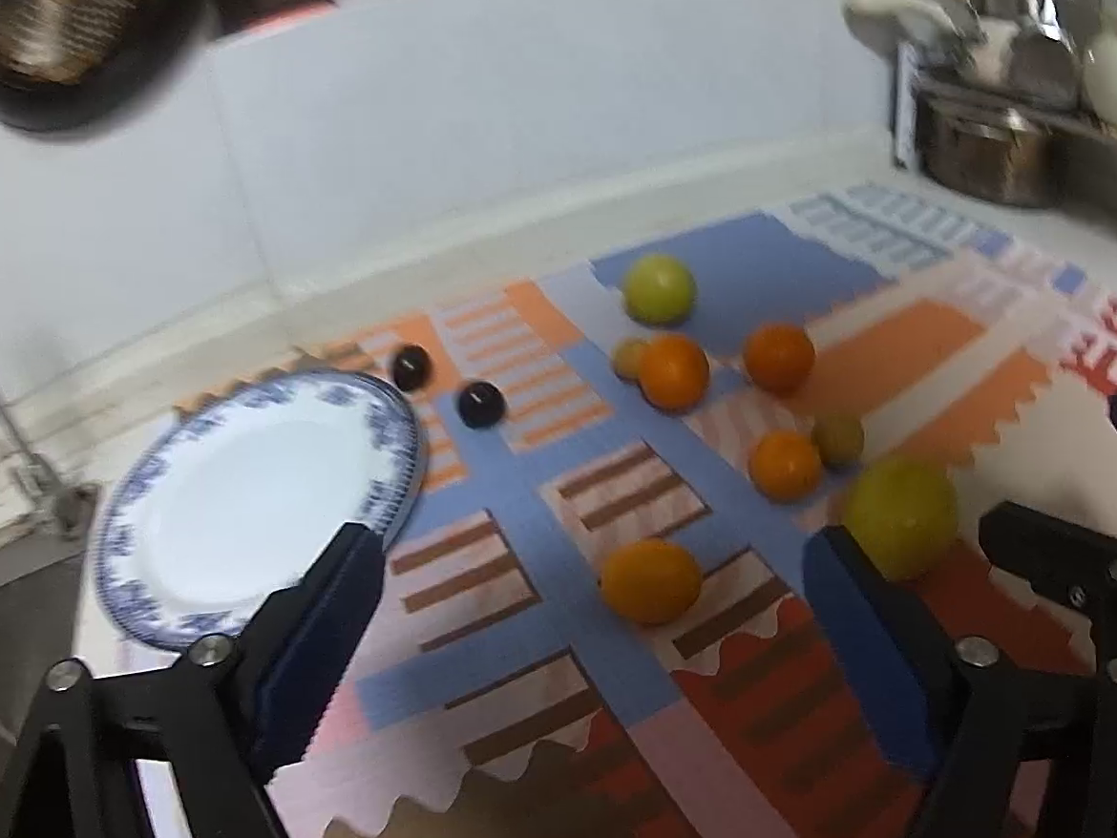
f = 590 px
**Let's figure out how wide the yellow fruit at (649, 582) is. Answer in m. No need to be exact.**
approximately 0.04 m

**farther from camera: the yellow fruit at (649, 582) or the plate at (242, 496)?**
the plate

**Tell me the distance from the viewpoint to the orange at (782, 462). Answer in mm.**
approximately 244 mm

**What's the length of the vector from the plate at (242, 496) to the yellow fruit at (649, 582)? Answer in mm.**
approximately 237 mm

